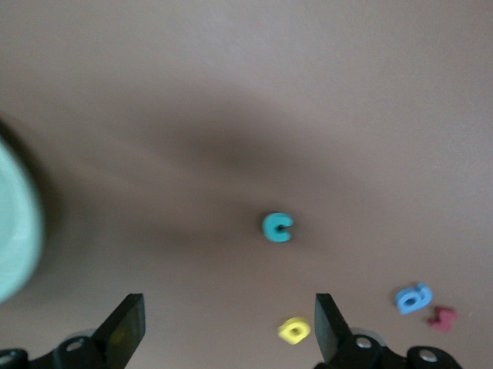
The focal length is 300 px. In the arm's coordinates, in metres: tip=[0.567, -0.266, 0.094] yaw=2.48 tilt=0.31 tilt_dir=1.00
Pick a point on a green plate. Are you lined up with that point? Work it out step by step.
Green plate: pixel (21, 219)
Where the gripper would land: (233, 214)
Gap right in the image ≈ -0.171 m
Gap up in the image ≈ 0.008 m
Image right, in the arm's axes = (cos(yaw), sin(yaw)) = (cos(2.48), sin(2.48)) = (-0.789, 0.614)
Image up, in the arm's axes = (-sin(yaw), cos(yaw)) = (-0.614, -0.789)
Move = gap right · image right + gap up · image up = -0.171 · (-0.789, 0.614) + 0.008 · (-0.614, -0.789) = (0.130, -0.111) m
Goal = tip + move = (0.567, -0.266) + (0.130, -0.111) = (0.697, -0.377) m
Length of the move = √(0.130² + (-0.111)²) = 0.171 m
Lined up (within 0.02 m)? 0.171 ≥ 0.02, so no
